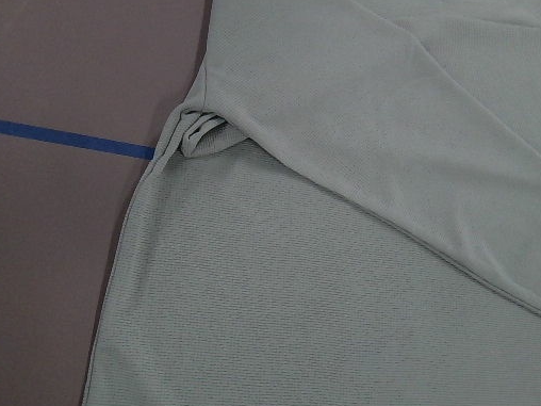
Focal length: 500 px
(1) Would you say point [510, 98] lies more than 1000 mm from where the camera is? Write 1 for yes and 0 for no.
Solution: 0
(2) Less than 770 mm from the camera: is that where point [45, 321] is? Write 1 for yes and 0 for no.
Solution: 1
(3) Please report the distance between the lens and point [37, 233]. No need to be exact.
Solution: 338 mm
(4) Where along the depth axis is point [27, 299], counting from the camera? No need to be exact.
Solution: 325 mm
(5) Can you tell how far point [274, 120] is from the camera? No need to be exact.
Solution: 399 mm
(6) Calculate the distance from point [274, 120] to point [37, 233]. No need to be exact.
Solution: 193 mm
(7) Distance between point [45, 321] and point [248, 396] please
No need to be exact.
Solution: 145 mm
